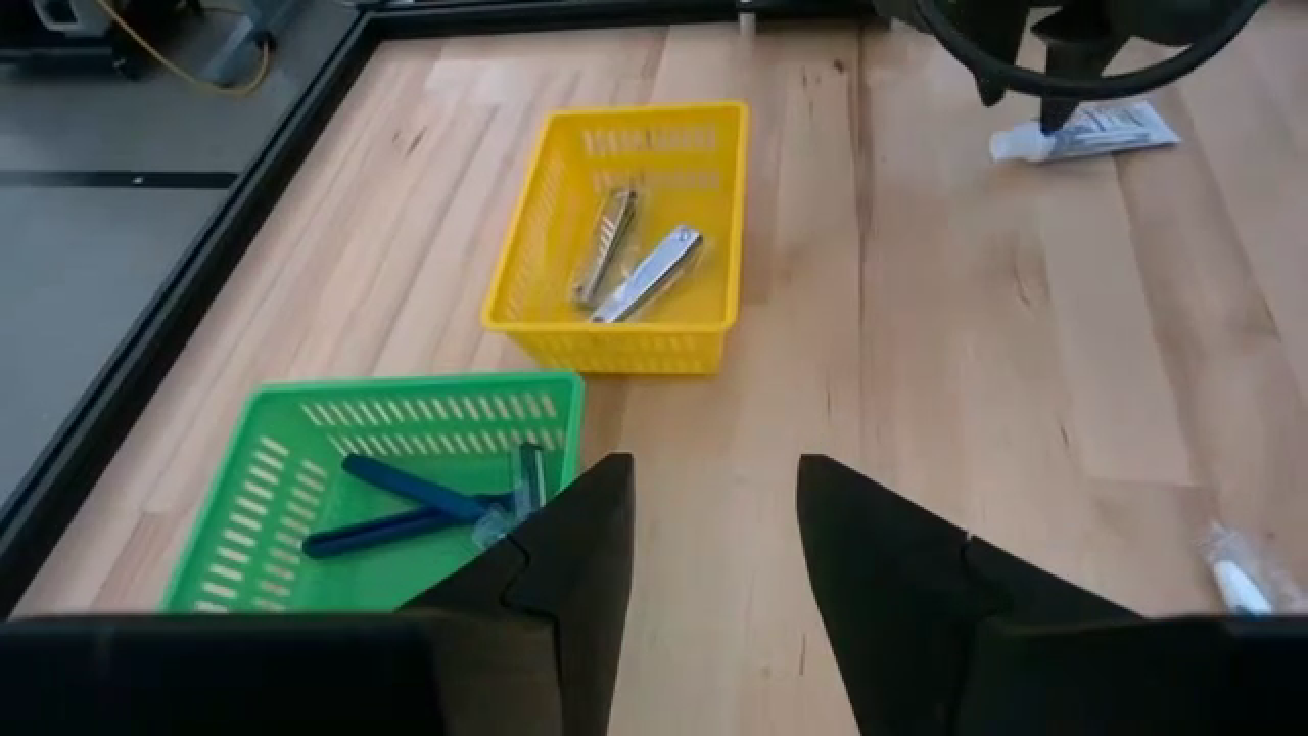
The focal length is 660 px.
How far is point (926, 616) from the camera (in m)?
0.065
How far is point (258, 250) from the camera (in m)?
0.429
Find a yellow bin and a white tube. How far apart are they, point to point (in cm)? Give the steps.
Yellow bin: at (665, 150), depth: about 37.4 cm
White tube: at (1110, 129), depth: about 36.8 cm
Difference across the image: about 25.0 cm
Depth difference = 37.4 - 36.8 = 0.6 cm
Straight-line distance = sqrt(difference across the image^2 + depth difference^2) = sqrt(25.0^2 + 0.6^2) = 25.0 cm
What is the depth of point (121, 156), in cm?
208.1
